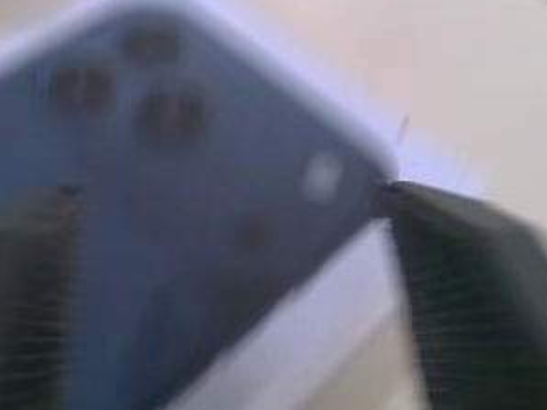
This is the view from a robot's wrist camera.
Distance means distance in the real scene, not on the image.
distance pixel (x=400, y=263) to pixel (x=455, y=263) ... 0.017 meters.
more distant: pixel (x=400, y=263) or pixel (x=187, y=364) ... Pixel (x=187, y=364).
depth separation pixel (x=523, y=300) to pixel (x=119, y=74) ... 0.084 meters.
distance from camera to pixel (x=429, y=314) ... 0.091 meters.
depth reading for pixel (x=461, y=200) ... 0.097 meters.
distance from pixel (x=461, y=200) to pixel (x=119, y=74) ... 0.088 meters.
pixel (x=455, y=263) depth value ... 0.084 meters.
